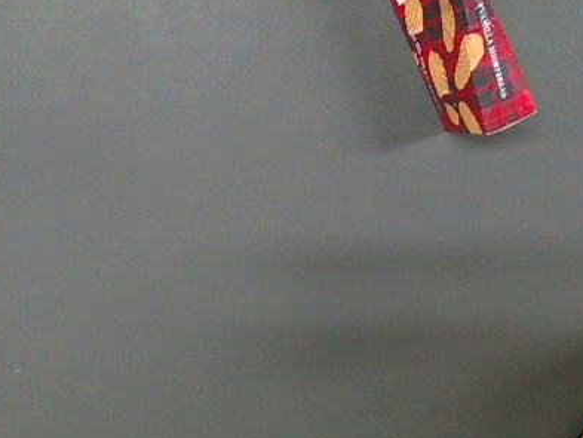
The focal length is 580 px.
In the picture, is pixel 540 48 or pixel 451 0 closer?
pixel 451 0

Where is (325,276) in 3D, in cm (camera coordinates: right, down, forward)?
(3.4, 6.0, 58.8)

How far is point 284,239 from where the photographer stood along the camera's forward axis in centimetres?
57.9

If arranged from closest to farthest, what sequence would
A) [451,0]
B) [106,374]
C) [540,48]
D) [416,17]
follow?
[451,0] → [416,17] → [540,48] → [106,374]

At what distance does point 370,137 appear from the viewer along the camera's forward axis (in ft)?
1.85

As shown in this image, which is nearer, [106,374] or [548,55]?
[548,55]

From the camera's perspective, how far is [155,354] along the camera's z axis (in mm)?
598

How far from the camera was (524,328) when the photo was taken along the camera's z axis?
0.61 metres

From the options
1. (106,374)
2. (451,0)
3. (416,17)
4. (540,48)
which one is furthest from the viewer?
(106,374)

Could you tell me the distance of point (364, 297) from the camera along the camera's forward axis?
594 millimetres

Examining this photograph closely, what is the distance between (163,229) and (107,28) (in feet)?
0.63

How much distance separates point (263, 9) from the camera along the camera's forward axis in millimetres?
537

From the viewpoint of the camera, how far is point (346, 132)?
56.1 centimetres

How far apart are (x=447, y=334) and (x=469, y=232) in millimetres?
110

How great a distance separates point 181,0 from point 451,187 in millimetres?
307

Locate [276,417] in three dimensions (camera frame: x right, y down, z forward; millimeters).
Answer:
(-16, 219, 617)

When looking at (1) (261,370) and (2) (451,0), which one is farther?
(1) (261,370)

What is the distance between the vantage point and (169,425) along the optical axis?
615 millimetres

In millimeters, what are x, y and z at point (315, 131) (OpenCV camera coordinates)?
(21, -82, 559)

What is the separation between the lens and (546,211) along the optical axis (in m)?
0.58

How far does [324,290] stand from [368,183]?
0.12 m

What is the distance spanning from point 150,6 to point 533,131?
0.37 meters

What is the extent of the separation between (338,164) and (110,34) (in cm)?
24.3
